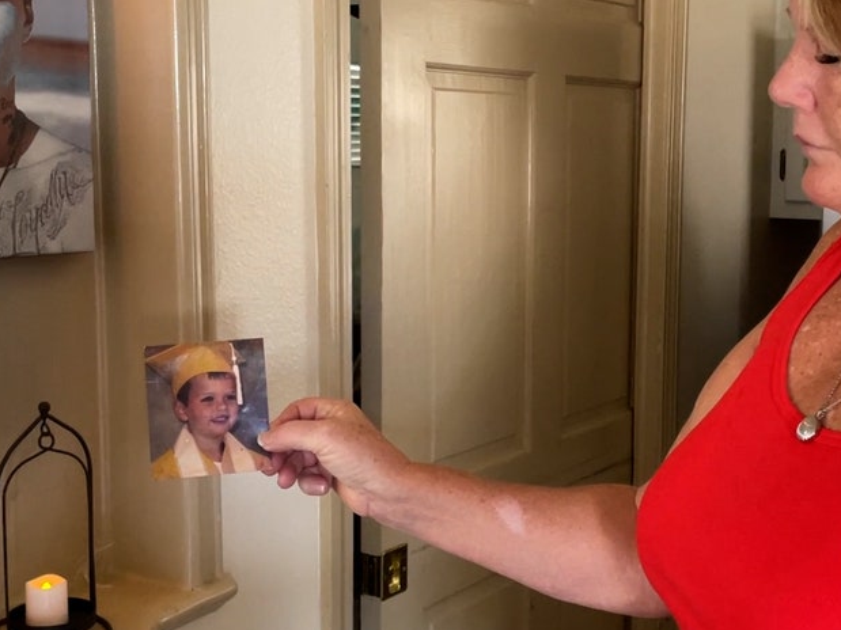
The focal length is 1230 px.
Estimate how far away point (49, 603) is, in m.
1.257
